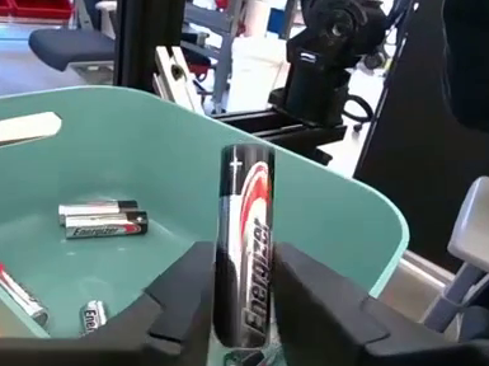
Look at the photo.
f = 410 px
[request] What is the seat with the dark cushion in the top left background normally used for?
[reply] It is normally used for sitting on.
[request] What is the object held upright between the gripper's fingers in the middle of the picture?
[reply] An Energizer battery
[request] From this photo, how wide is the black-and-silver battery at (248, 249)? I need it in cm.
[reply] 1.3
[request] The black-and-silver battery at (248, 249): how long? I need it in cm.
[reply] 4.8
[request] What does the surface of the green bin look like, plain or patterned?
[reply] The bin's surface is a plain, smooth green with no pattern.
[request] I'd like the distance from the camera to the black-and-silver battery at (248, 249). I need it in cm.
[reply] 9.6
